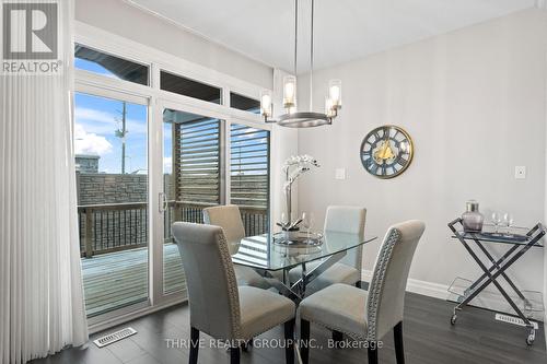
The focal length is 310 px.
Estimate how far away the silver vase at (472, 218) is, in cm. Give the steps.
Endpoints: (473, 200), (473, 233)
True size ≈ 30.6 cm
Size in pixels = 233 - 200 = 33 px
Distance from the camera = focal length · true size / size in pixels = 310 · 30.6 / 33 = 287.5 cm
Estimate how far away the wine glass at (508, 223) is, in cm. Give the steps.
Endpoints: (508, 213), (508, 236)
True size ≈ 22.1 cm
Size in pixels = 236 - 213 = 23 px
Distance from the camera = focal length · true size / size in pixels = 310 · 22.1 / 23 = 297.9 cm
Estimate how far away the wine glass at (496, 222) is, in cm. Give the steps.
Endpoints: (495, 211), (496, 233)
True size ≈ 20.2 cm
Size in pixels = √((496 - 495)² + (233 - 211)²) = 22 px
Distance from the camera = focal length · true size / size in pixels = 310 · 20.2 / 22 = 284.6 cm
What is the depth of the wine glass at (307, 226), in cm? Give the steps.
Endpoints: (306, 213), (307, 237)
True size ≈ 21.9 cm
Size in pixels = √((307 - 306)² + (237 - 213)²) = 24 px
Distance from the camera = focal length · true size / size in pixels = 310 · 21.9 / 24 = 282.9 cm
